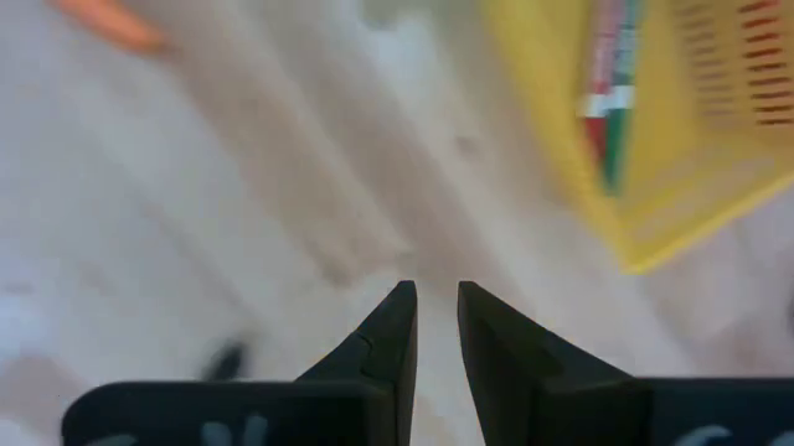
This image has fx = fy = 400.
Suppose a half-photo thumbnail must exclude the part of the yellow tray seen at <710, 153>. Which half, left or right, should it show? left
If only the green marker seen at <622, 97> can be moved, which way, left or right, should it go in the camera image to line up with the gripper? left
